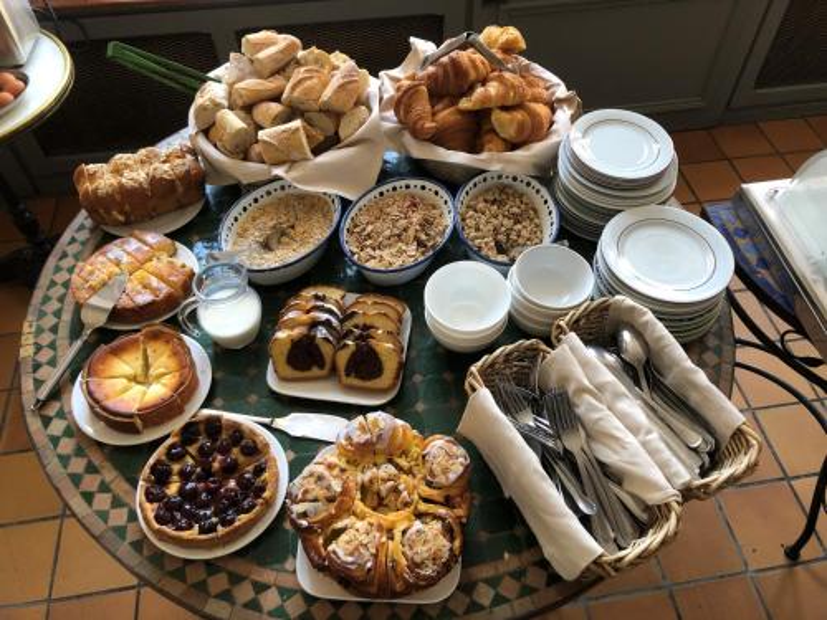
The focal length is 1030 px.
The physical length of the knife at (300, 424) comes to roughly 0.2 m.
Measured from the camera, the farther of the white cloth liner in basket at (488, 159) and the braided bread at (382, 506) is the white cloth liner in basket.
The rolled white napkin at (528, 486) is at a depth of 1.4 m.
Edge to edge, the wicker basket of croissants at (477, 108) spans 0.3 m.
